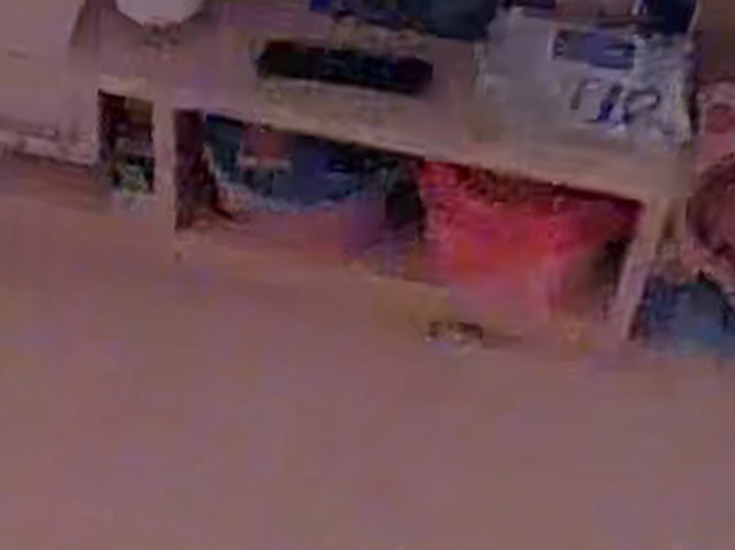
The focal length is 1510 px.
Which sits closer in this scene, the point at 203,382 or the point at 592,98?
the point at 592,98

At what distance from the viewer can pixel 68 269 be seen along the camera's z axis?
1633mm

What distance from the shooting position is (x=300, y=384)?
5.102 ft

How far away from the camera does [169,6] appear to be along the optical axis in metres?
1.537

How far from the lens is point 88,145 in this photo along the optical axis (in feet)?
5.289

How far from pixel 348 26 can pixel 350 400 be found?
372 millimetres

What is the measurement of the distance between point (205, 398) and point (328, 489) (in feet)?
0.616

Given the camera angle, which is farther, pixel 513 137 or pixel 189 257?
pixel 189 257

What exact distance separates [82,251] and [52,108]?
157 millimetres

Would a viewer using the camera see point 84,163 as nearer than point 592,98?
No

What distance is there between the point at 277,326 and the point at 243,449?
14.1cm

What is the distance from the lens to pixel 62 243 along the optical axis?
5.396ft

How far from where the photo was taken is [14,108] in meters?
1.603

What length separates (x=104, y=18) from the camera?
61.56 inches

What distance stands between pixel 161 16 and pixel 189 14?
0.031m

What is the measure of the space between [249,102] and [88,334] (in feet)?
0.989

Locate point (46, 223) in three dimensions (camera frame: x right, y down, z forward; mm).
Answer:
(-353, -57, 1650)

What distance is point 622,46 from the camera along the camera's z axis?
4.597 ft

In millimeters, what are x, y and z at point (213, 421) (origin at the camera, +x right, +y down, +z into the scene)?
(-167, 159, 1635)

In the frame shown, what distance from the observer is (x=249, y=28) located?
1.524m

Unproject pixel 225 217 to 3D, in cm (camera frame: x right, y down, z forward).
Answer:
(-15.0, -6.1, 158.8)
